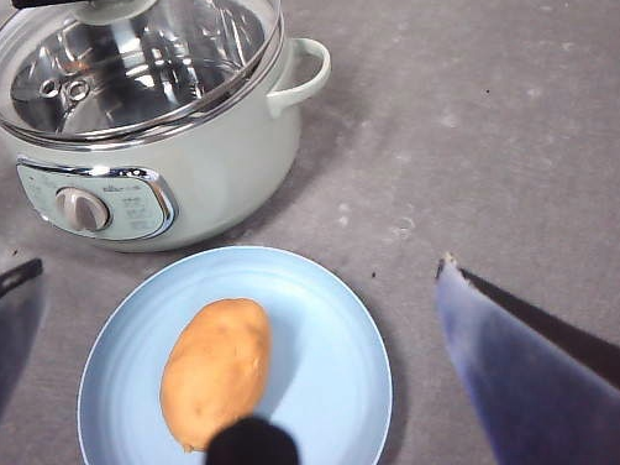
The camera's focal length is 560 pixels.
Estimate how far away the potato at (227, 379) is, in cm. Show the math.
True span: about 6.0 cm
Edges: (172, 352), (261, 396)
Span in the image = sqrt((261 - 172)^2 + (396 - 352)^2) = 99 px
Distance = focal length * true span / span in the image = 560 * 6.0 / 99 = 33.9 cm
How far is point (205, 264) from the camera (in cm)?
42.5
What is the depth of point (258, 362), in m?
0.34
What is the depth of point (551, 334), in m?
0.10
